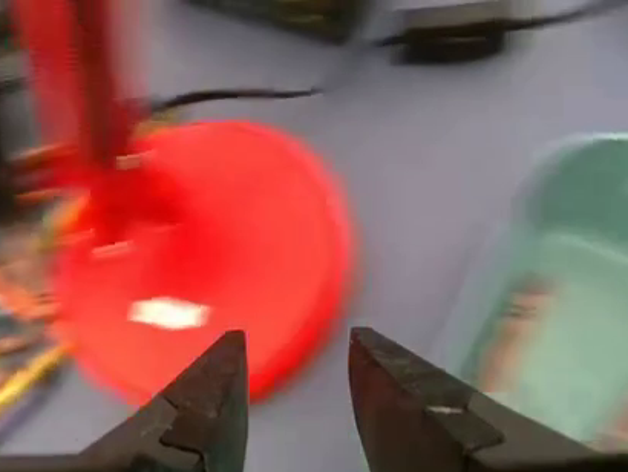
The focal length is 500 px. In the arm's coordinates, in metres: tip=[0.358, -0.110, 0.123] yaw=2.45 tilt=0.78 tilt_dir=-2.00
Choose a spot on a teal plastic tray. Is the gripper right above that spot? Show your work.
Teal plastic tray: pixel (622, 230)
Where the gripper would land: (346, 420)
Gap right in the picture ≈ 0.120 m
Gap up in the picture ≈ 0.070 m
Picture right, in the arm's axes = (cos(yaw), sin(yaw)) = (cos(2.45), sin(2.45)) = (-0.770, 0.638)
Picture up, in the arm's axes = (-sin(yaw), cos(yaw)) = (-0.638, -0.770)
Move = gap right · picture right + gap up · picture up = 0.120 · (-0.770, 0.638) + 0.070 · (-0.638, -0.770) = (-0.137, 0.023) m
Target = tip + move = (0.358, -0.110) + (-0.137, 0.023) = (0.221, -0.087) m
Distance to move = √((-0.137)² + 0.023²) = 0.139 m
Lined up (within 0.02 m)? 0.139 ≥ 0.02, so no
